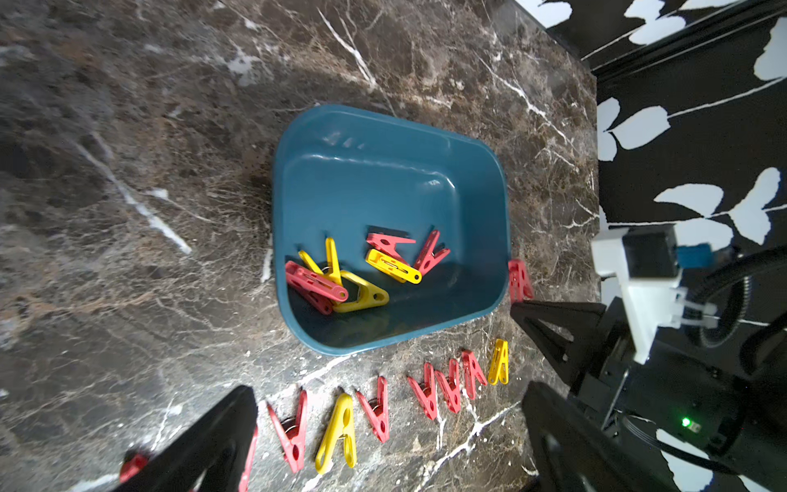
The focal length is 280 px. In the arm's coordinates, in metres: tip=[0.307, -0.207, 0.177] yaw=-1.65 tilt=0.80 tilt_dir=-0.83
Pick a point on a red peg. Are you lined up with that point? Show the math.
Red peg: at (293, 438)
Spot straight below the gripper: (299, 336)
Offset right in the image ≈ 0.016 m (measured in the arm's xy plane; from this camera angle, the point appears left of the landing spot)
Offset up in the image ≈ -0.088 m
Image right, in the arm's axes = (cos(yaw), sin(yaw)) = (cos(-1.65), sin(-1.65)) = (-0.079, -0.997)
Image up, in the arm's axes = (-sin(yaw), cos(yaw)) = (0.997, -0.079)
Move = offset right · image right + offset up · image up = 0.016 · (-0.079, -0.997) + (-0.088) · (0.997, -0.079) = (-0.089, -0.009) m
New position = tip + move = (0.307, -0.207) + (-0.089, -0.009) = (0.218, -0.216) m
Length of the move = √((-0.089)² + (-0.009)²) = 0.089 m
Lined up (within 0.02 m)? 0.089 ≥ 0.02, so no
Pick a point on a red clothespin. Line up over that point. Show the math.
Red clothespin: at (378, 415)
Spot straight below the gripper: (299, 336)
Offset right in the image ≈ 0.097 m
Offset up in the image ≈ -0.095 m
Image right, in the arm's axes = (cos(yaw), sin(yaw)) = (cos(-1.65), sin(-1.65)) = (-0.079, -0.997)
Image up, in the arm's axes = (-sin(yaw), cos(yaw)) = (0.997, -0.079)
Move = offset right · image right + offset up · image up = 0.097 · (-0.079, -0.997) + (-0.095) · (0.997, -0.079) = (-0.102, -0.089) m
New position = tip + move = (0.307, -0.207) + (-0.102, -0.089) = (0.205, -0.296) m
Length of the move = √((-0.102)² + (-0.089)²) = 0.135 m
Lined up already (within 0.02 m)? 0.135 ≥ 0.02, so no
